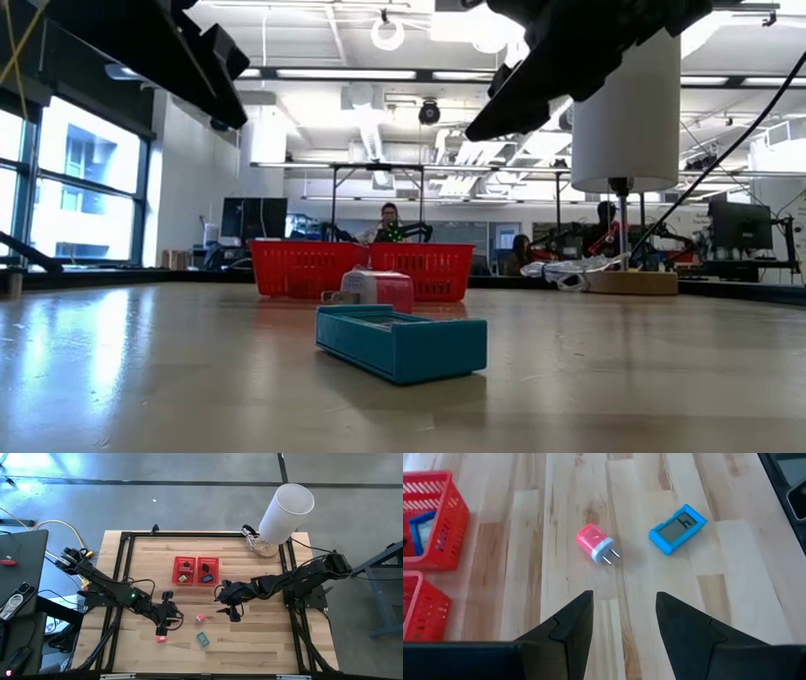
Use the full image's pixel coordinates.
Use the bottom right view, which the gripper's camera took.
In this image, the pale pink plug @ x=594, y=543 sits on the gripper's left.
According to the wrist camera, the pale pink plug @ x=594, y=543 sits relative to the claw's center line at 0.4 centimetres up.
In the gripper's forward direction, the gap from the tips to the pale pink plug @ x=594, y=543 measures 12.3 centimetres.
